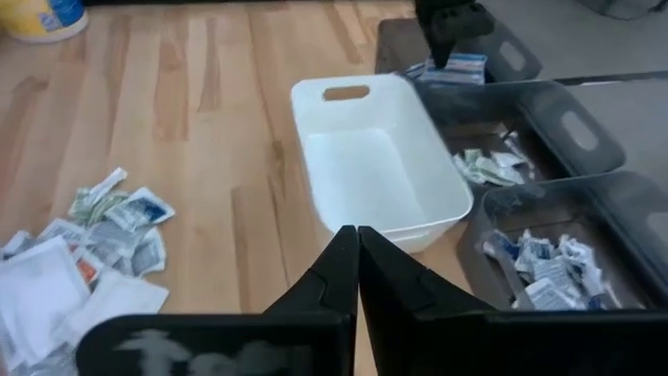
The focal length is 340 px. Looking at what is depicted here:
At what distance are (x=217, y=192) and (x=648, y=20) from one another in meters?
3.735

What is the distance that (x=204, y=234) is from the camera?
34.3 cm

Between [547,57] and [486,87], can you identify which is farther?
[547,57]

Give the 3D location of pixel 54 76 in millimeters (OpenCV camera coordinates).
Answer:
(-377, -147, 455)

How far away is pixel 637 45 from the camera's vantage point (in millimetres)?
2428

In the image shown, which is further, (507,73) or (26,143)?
(507,73)

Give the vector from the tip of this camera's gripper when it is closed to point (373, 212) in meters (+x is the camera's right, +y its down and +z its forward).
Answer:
(0.034, 0.011, 0.264)

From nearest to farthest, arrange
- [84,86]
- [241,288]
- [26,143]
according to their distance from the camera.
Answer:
[241,288] → [26,143] → [84,86]

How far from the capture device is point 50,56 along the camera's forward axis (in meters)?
0.479

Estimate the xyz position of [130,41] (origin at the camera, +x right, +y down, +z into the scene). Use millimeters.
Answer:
(-310, -222, 518)

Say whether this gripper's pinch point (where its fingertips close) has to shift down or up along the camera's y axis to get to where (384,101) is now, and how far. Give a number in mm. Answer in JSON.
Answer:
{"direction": "up", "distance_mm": 120}

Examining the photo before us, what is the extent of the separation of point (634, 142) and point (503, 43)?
6.309 ft

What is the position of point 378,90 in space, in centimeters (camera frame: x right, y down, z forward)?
(5.5, -11.3, 40.3)

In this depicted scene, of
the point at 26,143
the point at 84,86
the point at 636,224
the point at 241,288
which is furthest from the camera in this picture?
the point at 84,86

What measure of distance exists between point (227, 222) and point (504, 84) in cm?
35.6

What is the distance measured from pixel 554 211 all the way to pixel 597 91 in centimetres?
227.1

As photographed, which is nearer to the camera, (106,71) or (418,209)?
(418,209)

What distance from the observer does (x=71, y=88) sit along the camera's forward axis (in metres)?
0.446

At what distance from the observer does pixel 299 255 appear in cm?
34.0

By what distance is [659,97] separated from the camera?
208.5 cm

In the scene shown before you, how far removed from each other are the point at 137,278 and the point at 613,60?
303.5cm

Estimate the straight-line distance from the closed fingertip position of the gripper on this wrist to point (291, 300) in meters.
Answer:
0.051

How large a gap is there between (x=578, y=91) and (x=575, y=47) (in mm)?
529

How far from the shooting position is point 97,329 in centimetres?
3.3

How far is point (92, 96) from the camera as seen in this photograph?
17.37 inches

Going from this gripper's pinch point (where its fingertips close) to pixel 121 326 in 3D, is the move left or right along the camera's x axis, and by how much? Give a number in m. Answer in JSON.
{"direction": "left", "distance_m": 0.031}

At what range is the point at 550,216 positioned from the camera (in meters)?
0.385
